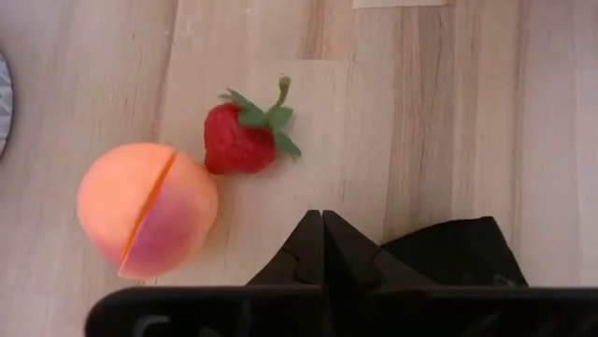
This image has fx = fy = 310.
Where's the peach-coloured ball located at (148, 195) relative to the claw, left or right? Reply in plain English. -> To grasp the peach-coloured ball located at (148, 195), the jaws have to slide left.
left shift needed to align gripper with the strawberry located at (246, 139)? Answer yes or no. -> yes
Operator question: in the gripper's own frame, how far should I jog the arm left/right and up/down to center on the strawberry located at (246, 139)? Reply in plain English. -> The sideways and vertical offset from the gripper's axis to the strawberry located at (246, 139) is 3.1 centimeters to the left and 2.4 centimeters up.
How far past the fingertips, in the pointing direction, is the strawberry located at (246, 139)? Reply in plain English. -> The forward distance from the fingertips along the gripper's axis to the strawberry located at (246, 139) is 2.2 centimeters.
